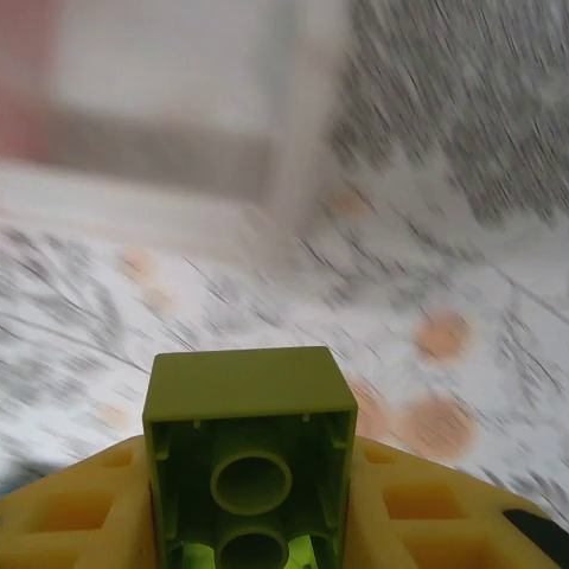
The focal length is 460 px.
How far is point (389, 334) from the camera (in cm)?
18.9
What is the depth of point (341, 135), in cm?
18.4
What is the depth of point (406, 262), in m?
0.19
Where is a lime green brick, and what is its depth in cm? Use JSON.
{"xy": [250, 427], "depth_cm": 7.5}
